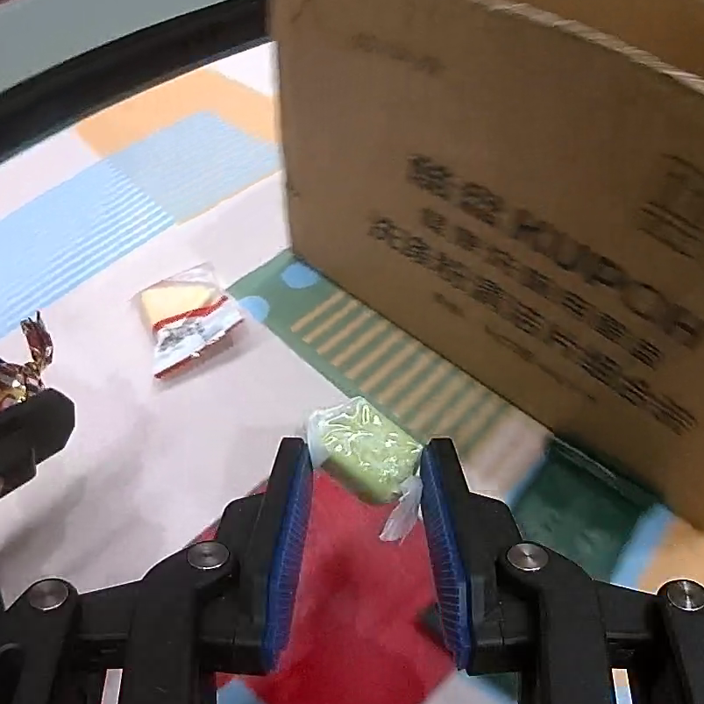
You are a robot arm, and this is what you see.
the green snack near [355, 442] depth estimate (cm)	12.1
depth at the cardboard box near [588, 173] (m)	0.125
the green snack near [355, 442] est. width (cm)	1.8
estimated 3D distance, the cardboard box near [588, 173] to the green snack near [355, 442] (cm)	8.7
